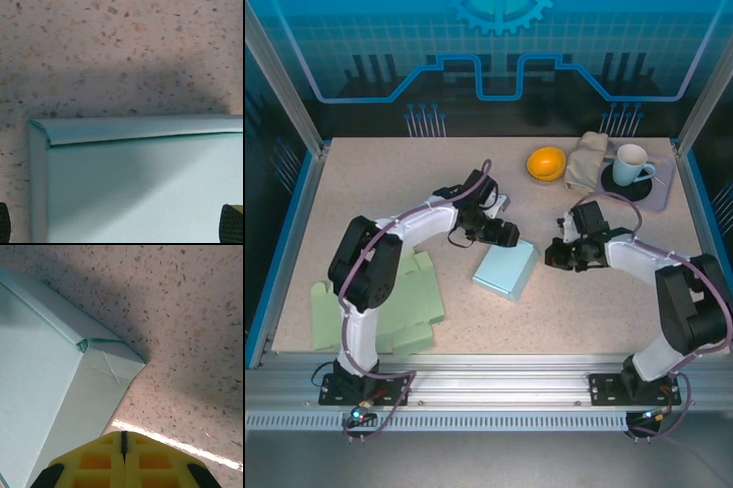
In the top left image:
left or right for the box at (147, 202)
right
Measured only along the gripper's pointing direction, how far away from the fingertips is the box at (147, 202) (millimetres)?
15 millimetres
